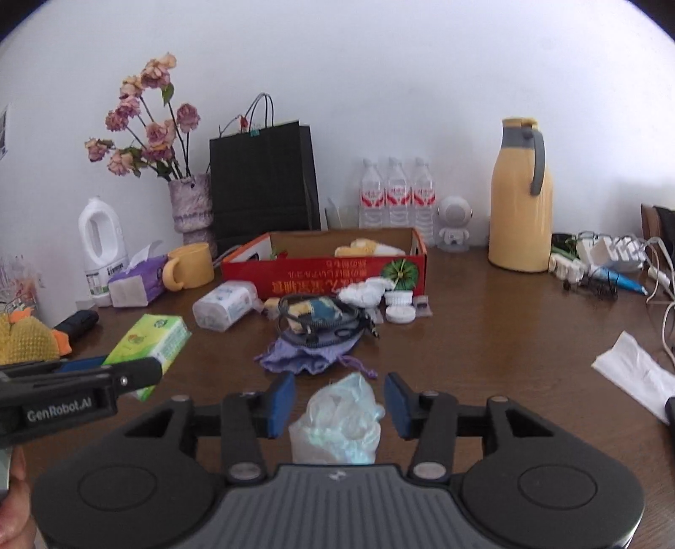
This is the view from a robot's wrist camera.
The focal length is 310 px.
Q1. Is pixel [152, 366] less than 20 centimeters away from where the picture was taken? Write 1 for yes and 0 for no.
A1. 1

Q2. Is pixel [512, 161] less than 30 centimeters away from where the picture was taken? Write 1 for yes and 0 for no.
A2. 0

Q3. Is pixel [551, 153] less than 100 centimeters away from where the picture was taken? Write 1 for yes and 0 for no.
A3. 1

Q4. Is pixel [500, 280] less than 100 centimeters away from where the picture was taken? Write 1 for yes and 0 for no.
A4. 1

